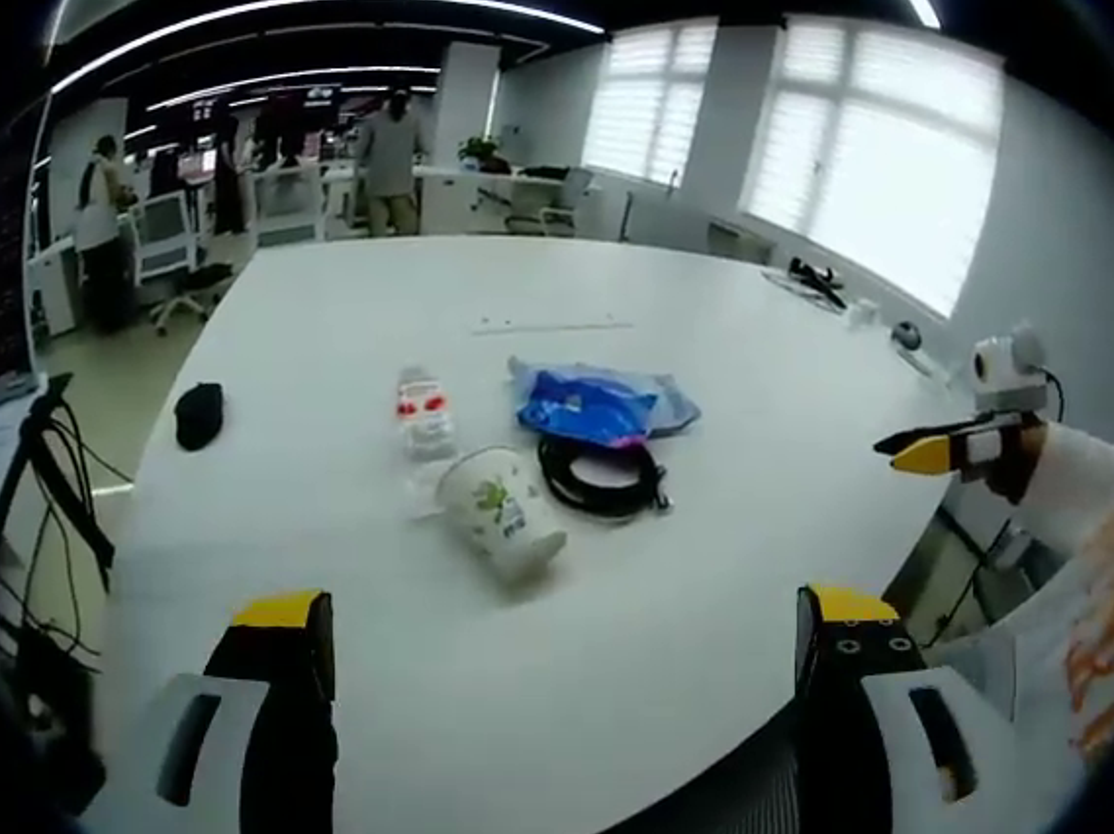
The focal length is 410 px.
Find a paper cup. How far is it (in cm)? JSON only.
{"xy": [492, 498], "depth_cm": 27.4}
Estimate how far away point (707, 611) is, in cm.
28.5
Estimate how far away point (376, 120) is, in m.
1.953
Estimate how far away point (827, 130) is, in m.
1.831
